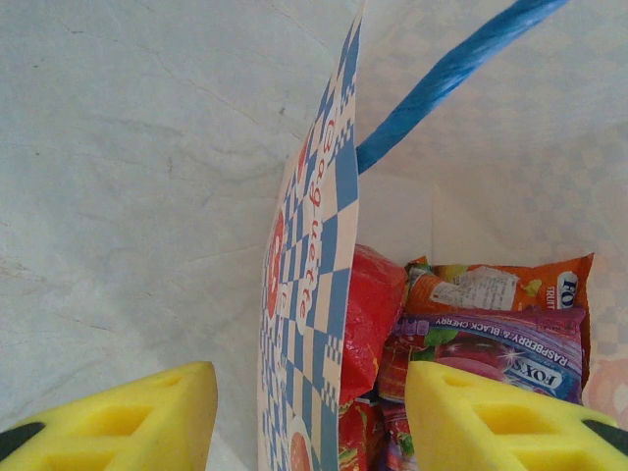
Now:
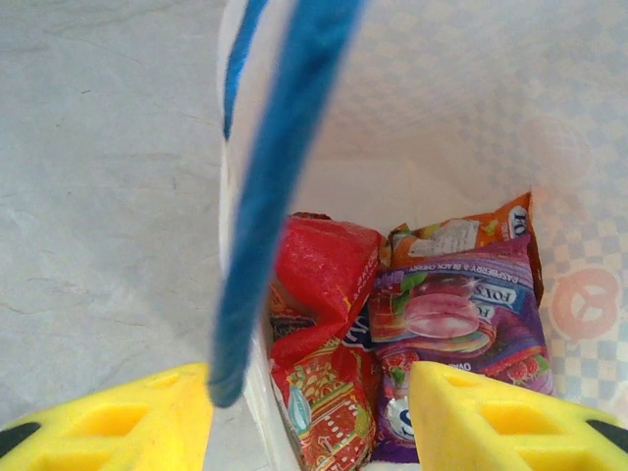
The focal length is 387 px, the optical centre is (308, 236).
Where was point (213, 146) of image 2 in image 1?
[222, 128]
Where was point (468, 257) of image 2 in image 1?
[509, 322]
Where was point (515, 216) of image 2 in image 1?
[565, 282]
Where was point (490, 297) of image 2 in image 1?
[530, 376]
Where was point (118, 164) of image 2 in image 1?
[105, 129]
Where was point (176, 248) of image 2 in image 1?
[160, 243]
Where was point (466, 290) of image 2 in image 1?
[503, 362]
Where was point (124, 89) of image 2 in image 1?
[126, 39]
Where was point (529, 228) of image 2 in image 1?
[583, 301]
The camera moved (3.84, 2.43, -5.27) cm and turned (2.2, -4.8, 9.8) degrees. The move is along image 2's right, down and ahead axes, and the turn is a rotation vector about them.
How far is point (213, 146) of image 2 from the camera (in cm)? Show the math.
Match in image 1: (222, 128)
Lens distortion: small
Without the rotation = (222, 128) rotated by (-2.2, 4.8, -9.8) degrees = (241, 158)
Disparity in x = 241 - 213 = 28 px
Pixels from centre = 241 - 308 = -67 px
Depth = (focal length · move right - pixels from centre · move ahead) / disparity = (387 · 3.84 - (-67) · (-5.27)) / 28 = (1486.08 - 353.09) / 28 = 1132.99 / 28 = 40.5 cm
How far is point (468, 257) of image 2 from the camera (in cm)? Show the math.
Match in image 1: (509, 322)
Lens distortion: small
Without the rotation = (509, 322) rotated by (-2.2, 4.8, -9.8) degrees = (568, 302)
Disparity in x = 568 - 468 = 100 px
Pixels from centre = 568 - 308 = 260 px
Depth = (focal length · move right - pixels from centre · move ahead) / disparity = (387 · 3.84 - 260 · (-5.27)) / 100 = (1486.08 - (-1370.2)) / 100 = 2856.28 / 100 = 28.6 cm
